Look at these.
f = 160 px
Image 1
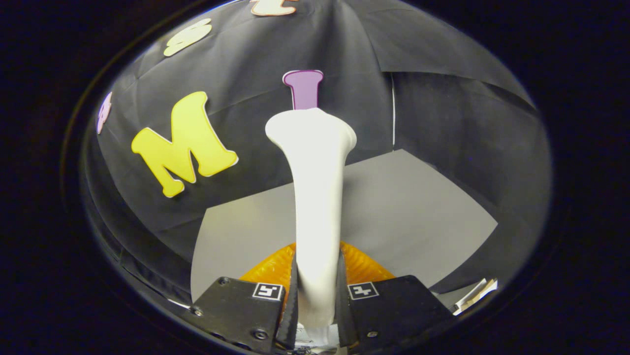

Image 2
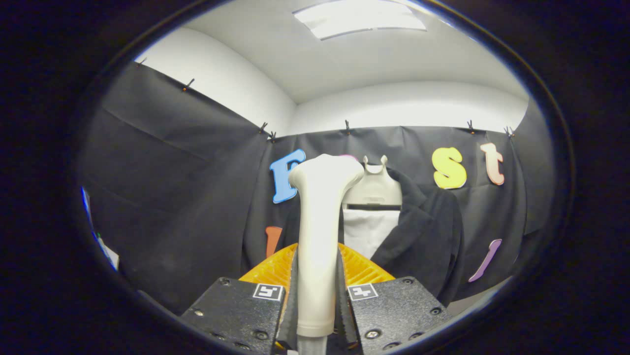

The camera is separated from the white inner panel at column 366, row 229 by 0.284 metres.
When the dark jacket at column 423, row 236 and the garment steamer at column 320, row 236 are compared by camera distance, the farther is the dark jacket.
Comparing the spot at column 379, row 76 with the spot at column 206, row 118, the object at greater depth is the spot at column 379, row 76.
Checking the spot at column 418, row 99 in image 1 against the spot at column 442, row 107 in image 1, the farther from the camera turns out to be the spot at column 418, row 99 in image 1.
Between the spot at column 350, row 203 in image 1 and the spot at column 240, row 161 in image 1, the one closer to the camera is the spot at column 350, row 203 in image 1.
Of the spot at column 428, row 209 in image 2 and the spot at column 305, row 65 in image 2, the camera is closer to the spot at column 428, row 209 in image 2.
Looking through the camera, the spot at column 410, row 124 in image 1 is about 0.469 metres away.
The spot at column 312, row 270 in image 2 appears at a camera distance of 0.099 metres.
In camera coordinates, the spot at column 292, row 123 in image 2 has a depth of 1.904 metres.
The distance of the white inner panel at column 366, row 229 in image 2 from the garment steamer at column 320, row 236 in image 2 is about 0.197 metres.
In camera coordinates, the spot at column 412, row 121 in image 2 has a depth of 1.026 metres.
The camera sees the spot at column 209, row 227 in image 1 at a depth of 0.261 metres.
